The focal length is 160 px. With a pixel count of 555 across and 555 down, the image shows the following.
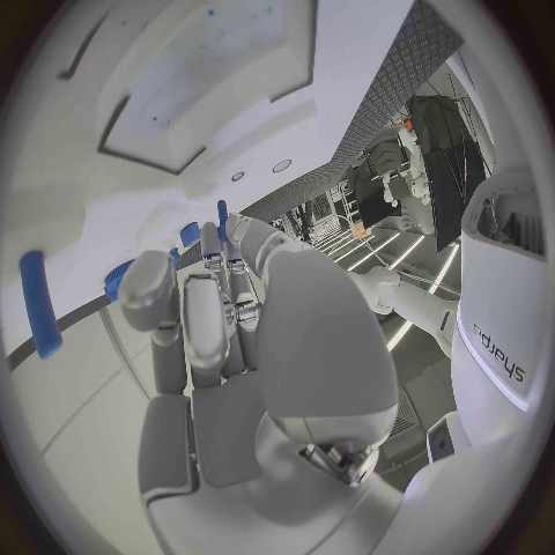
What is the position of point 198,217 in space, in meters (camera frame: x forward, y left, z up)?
(0.164, 0.085, 0.054)

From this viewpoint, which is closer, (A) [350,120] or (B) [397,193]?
(A) [350,120]

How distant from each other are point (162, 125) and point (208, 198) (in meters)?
0.089

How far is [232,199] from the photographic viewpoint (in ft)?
0.576

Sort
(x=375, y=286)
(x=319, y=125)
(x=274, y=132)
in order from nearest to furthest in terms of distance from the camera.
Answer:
(x=274, y=132) < (x=319, y=125) < (x=375, y=286)

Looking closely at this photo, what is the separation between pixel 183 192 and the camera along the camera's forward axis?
0.101 meters

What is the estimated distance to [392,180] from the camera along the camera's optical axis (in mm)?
1386

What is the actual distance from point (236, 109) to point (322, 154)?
16.3 cm

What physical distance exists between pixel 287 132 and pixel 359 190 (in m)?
2.437

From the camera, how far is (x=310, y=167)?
0.671 ft

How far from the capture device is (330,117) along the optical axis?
0.100m

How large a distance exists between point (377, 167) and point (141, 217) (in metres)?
1.736

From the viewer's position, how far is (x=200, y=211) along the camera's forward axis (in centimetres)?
15.0

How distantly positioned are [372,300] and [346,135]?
39.4 cm

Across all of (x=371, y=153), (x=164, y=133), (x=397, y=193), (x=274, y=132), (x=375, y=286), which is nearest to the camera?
(x=164, y=133)

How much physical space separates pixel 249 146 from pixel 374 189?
2.529 m

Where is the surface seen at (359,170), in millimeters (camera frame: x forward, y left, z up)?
(1817, -1241, 1211)

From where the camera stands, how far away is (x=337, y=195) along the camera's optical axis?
255.3 centimetres

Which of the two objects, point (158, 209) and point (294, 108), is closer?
point (294, 108)

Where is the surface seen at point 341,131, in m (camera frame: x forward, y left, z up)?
(0.130, -0.075, 0.126)

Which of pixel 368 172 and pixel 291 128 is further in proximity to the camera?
pixel 368 172

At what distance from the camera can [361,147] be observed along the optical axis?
0.204 meters

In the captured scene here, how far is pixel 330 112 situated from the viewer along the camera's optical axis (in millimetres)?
93
